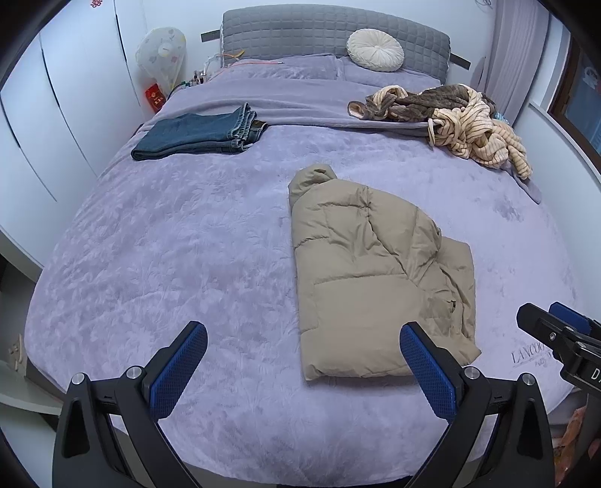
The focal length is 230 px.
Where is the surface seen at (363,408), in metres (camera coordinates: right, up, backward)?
(0.093, -0.229, -0.289)

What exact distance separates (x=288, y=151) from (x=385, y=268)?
0.462 m

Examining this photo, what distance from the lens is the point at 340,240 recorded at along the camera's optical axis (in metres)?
0.337

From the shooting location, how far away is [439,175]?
0.598m

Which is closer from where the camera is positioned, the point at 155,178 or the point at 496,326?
the point at 496,326

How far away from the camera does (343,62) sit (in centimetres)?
110.5

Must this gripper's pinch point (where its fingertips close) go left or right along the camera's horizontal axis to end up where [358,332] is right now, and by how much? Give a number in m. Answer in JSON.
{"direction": "right", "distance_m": 0.069}

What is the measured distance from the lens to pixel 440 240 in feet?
1.149

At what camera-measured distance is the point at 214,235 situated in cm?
45.5

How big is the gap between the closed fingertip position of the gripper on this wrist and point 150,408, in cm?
9.4

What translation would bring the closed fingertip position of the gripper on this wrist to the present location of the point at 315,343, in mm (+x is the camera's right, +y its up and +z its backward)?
(17, -75, -152)

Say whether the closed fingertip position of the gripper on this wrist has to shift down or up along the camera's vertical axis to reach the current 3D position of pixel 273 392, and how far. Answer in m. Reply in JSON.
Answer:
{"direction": "down", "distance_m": 0.168}

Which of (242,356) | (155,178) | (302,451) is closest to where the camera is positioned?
(302,451)

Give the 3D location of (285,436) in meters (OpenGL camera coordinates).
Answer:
(-0.024, -0.257, -0.261)

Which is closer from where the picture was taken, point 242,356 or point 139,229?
point 242,356

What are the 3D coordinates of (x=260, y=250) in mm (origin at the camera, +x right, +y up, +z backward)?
(-81, 12, -441)

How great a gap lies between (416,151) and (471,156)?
29.6 cm

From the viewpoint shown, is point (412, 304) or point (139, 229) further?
point (139, 229)

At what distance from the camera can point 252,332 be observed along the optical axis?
0.357 m

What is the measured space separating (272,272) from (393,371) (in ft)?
0.870

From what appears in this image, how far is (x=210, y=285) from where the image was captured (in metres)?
0.404

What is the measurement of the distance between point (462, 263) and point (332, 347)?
281 millimetres

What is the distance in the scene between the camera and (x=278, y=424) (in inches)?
10.73

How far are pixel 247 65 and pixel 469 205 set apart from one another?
1.491m

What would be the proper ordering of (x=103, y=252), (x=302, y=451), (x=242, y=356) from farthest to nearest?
(x=103, y=252), (x=242, y=356), (x=302, y=451)

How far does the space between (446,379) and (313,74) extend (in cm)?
147.0

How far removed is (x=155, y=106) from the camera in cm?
147.4
